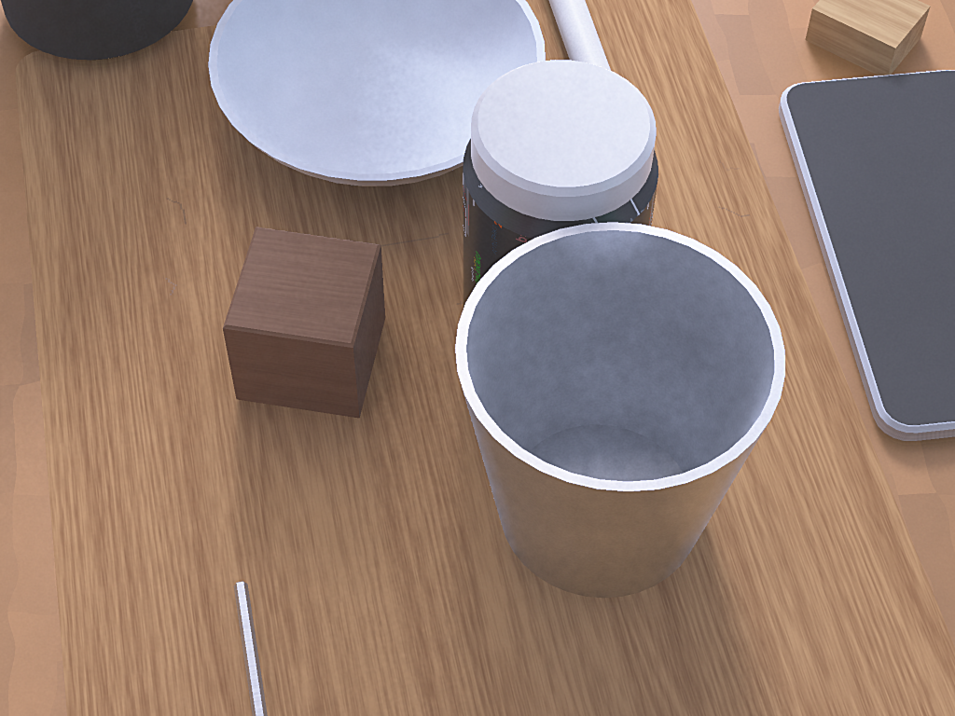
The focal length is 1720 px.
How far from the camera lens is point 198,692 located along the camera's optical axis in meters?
0.51

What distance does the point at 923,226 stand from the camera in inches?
23.95

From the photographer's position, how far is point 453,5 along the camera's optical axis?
66.2 cm

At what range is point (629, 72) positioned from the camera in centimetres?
66.2

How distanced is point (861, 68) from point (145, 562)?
0.33 meters

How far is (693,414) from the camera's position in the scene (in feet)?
1.76

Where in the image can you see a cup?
(615, 397)

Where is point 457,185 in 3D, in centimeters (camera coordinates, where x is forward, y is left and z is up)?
(62.8, 0.7, 6.3)

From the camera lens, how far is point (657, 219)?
2.032 feet

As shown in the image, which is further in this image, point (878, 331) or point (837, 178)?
point (837, 178)

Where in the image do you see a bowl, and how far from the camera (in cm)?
(366, 80), 65.3 cm

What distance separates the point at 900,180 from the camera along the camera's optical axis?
0.62 m

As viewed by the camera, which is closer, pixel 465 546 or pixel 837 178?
pixel 465 546

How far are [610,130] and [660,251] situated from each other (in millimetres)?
39

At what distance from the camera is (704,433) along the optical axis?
1.751 ft

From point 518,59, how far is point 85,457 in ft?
0.72

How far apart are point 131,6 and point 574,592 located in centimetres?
28.0

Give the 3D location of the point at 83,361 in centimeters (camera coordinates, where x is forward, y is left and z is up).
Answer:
(58.2, 13.4, -0.1)

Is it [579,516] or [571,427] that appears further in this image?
[571,427]
